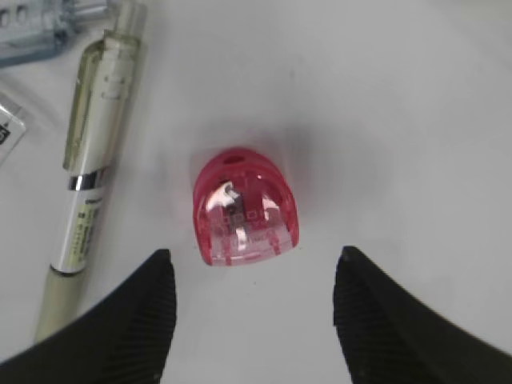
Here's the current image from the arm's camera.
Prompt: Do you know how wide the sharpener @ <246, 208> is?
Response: 3.5 centimeters

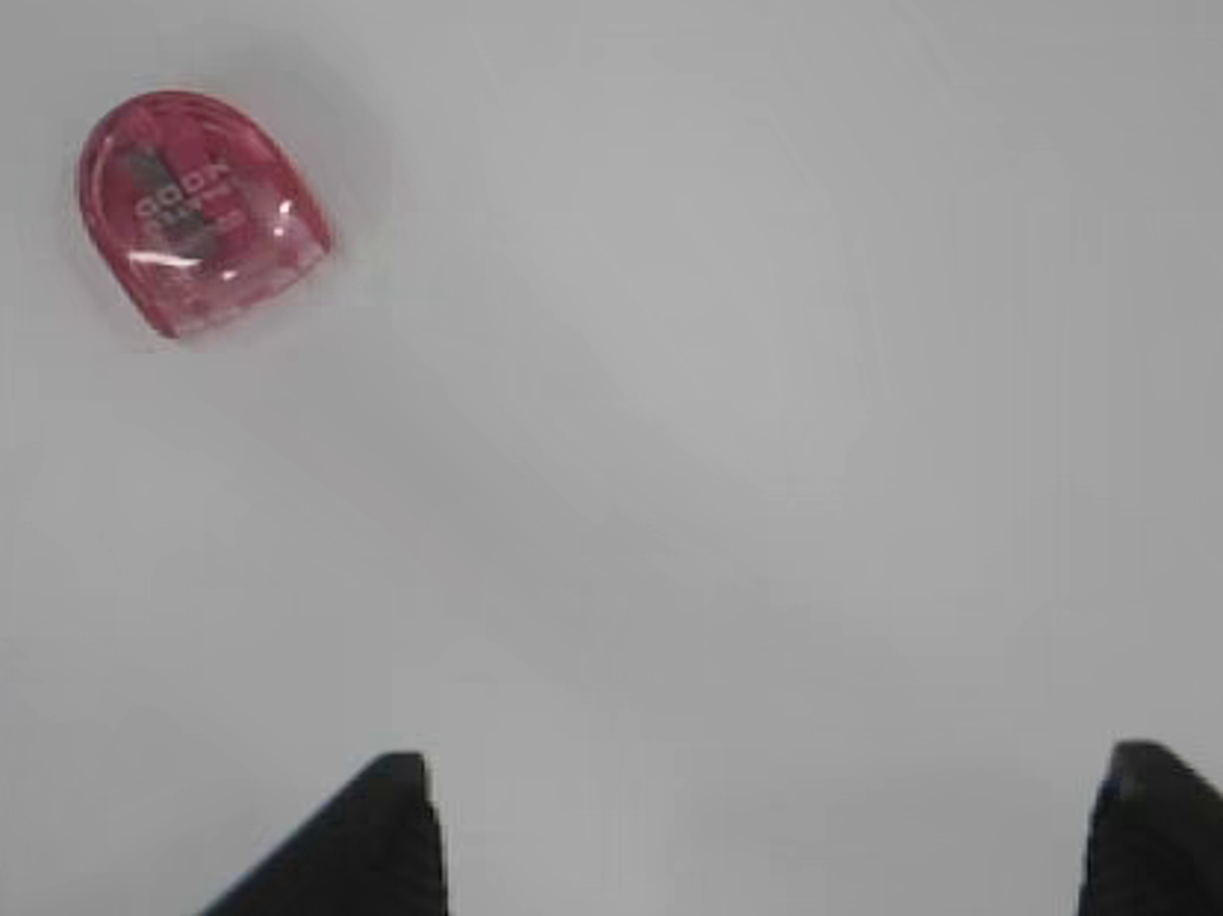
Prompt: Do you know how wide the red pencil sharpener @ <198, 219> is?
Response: 3.7 centimeters

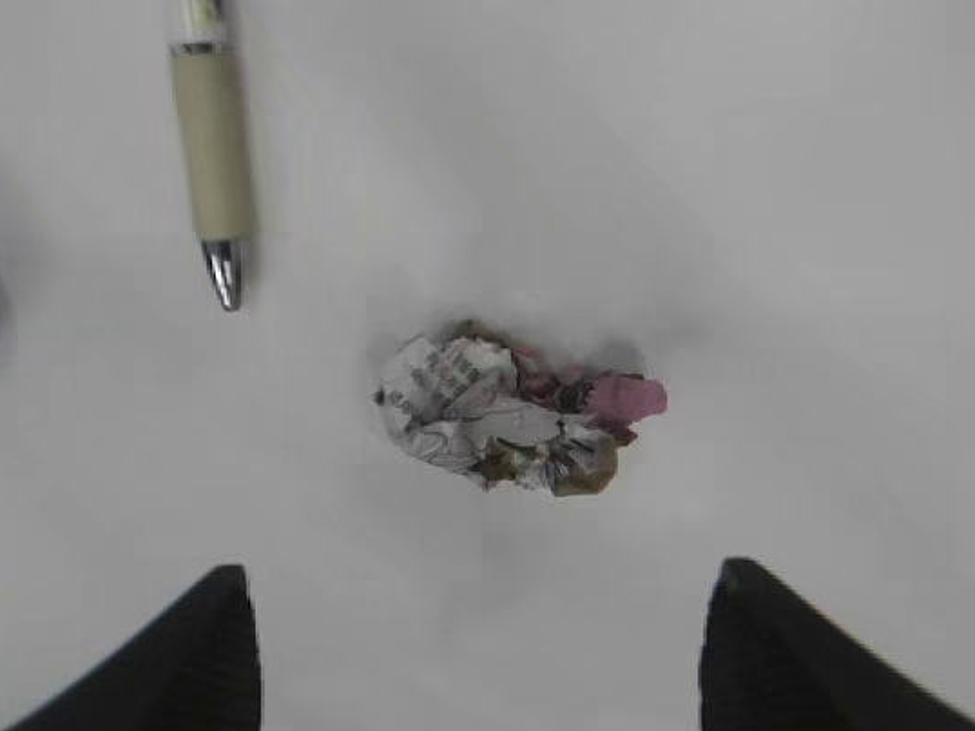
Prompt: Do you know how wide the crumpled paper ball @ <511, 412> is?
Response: 3.4 centimeters

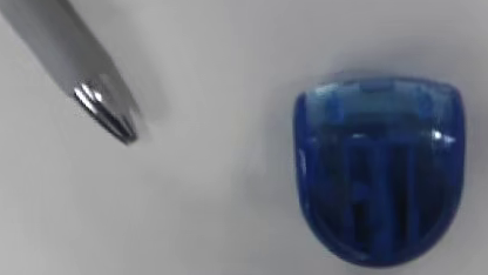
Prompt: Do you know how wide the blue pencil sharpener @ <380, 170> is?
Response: 3.7 centimeters

